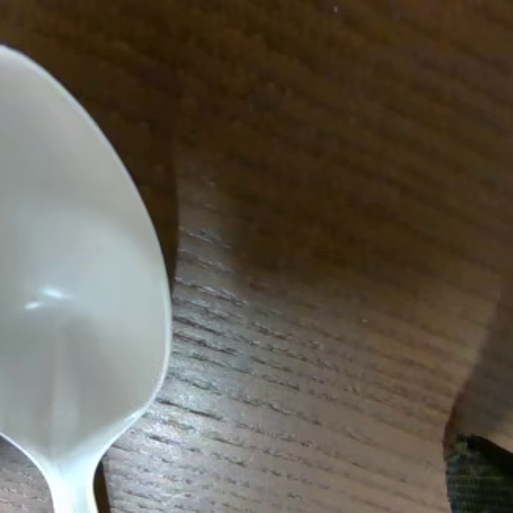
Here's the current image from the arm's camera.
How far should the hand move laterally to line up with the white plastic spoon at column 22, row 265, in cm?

2.5 cm to the left.

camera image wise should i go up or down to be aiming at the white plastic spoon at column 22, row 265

Up.

